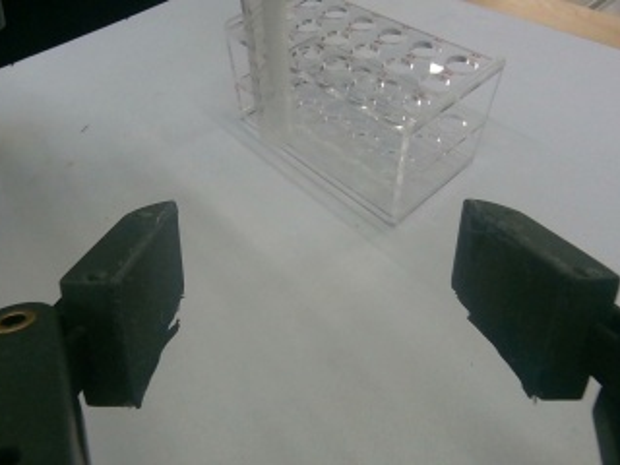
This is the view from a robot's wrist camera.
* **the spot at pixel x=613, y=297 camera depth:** 74 millimeters
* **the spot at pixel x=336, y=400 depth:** 194 millimeters
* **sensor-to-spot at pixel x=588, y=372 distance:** 78 millimeters
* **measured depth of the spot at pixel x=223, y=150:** 304 millimeters
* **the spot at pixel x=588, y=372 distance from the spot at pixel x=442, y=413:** 124 millimeters
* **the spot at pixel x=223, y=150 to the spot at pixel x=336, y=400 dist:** 191 millimeters
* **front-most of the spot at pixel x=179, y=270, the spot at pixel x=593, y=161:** the spot at pixel x=179, y=270
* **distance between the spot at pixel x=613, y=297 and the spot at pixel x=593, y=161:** 251 millimeters
